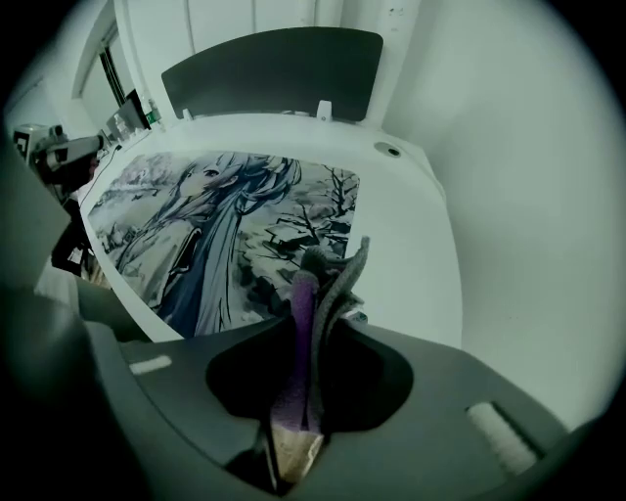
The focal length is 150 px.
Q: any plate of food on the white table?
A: No, there's no plate of food visible on the table.
Q: Tell me which of the spot at x=229, y=188 and the purple-grey cloth at x=311, y=293 sits nearer to the lens.
A: It's the purple-grey cloth at x=311, y=293.
Q: Depth estimate for the spot at x=199, y=258, please.
A: I'd estimate 14.9 cm.
Q: Checking: how far is the spot at x=326, y=124 from my camera right now?
A: Approximately 33.8 cm.
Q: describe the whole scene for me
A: A fisheye view looks over a white table with a large mat showing a long-haired anime-style character among bare branches. A dark curved panel stands along the far edge, with some equipment off to the left. In the foreground, a thin purple and grey soft-looking item sits upright in the middle of the dark gripper.
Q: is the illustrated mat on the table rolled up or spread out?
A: Spread out flat
